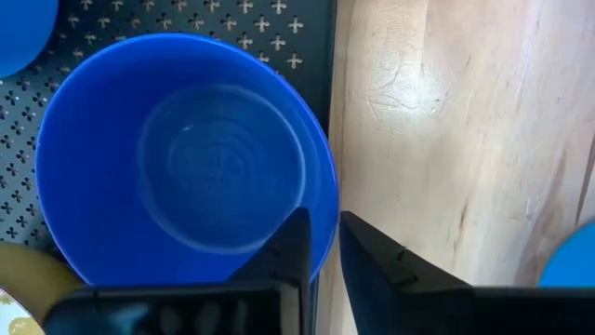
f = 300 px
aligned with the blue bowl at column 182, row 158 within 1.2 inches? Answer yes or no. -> No.
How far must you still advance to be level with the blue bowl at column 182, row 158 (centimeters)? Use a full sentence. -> Measured along the approach axis, the fingertips are short of the blue bowl at column 182, row 158 by 5.4 centimeters.
